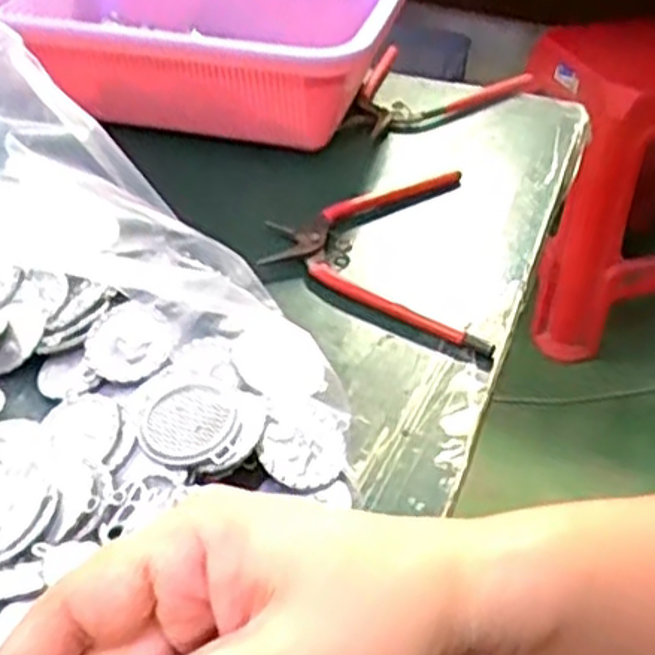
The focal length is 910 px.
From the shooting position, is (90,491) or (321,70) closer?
(90,491)

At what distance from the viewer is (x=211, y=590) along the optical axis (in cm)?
22.8

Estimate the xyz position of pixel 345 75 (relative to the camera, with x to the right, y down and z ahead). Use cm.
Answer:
(1.1, -15.0, 53.2)

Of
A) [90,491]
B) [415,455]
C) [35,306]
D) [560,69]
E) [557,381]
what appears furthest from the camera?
[557,381]

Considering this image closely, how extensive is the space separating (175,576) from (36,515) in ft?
0.426

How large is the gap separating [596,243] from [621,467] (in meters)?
0.357

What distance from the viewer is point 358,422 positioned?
392 mm

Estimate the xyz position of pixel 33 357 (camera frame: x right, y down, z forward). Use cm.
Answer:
(-13.2, 1.3, 41.4)

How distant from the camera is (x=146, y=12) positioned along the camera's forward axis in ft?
2.218

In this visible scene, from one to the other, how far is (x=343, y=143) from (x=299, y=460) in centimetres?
29.6

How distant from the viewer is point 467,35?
72.18 inches

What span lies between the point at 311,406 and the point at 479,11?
1513 mm

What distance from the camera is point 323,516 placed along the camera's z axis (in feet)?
0.801

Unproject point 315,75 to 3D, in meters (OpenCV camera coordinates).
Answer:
(-0.007, -0.149, 0.528)

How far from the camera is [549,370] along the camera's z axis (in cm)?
153.2

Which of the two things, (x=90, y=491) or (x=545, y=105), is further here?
(x=545, y=105)

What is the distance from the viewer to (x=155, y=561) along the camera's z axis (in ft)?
0.747

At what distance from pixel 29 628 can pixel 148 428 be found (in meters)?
0.139

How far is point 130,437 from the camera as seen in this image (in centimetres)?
36.2

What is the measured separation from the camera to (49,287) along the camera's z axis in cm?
42.7

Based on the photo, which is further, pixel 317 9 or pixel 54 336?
pixel 317 9

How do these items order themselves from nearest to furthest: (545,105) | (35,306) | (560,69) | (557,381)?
(35,306)
(545,105)
(560,69)
(557,381)

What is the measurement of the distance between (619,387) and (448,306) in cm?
89.0
